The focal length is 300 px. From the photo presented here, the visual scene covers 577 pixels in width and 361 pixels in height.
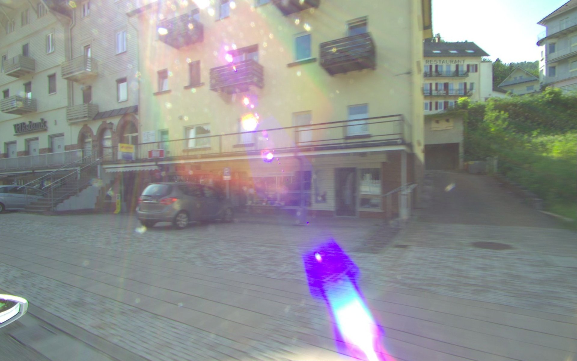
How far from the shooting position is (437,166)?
92.5 feet

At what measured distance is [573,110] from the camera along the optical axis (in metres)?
28.7

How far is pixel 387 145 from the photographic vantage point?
10.3 meters

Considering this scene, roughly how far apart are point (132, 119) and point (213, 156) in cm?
762

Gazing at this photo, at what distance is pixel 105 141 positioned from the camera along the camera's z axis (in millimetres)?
22445

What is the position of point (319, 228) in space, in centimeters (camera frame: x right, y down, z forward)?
(111, 150, 1084)

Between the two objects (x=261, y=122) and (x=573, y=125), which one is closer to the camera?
(x=261, y=122)

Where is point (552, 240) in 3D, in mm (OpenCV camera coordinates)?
(6039, 1197, 6757)

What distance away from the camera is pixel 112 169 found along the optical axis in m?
17.4

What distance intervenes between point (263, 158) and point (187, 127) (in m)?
7.88

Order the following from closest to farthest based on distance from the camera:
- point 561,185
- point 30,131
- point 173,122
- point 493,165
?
1. point 561,185
2. point 173,122
3. point 493,165
4. point 30,131

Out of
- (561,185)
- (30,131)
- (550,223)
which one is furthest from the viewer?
(30,131)

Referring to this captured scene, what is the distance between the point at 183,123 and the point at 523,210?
1731 cm

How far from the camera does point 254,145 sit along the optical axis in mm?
15797

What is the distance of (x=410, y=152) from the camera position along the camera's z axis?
1201 centimetres

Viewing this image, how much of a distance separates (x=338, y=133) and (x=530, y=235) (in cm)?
816

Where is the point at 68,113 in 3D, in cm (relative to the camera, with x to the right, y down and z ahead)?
(-1702, -538, 2282)

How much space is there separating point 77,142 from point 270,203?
59.9ft

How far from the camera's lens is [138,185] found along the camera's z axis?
790 inches

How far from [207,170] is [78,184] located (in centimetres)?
710

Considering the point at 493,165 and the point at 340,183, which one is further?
the point at 493,165

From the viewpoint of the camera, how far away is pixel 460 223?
9.29 m

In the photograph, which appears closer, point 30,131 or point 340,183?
point 340,183
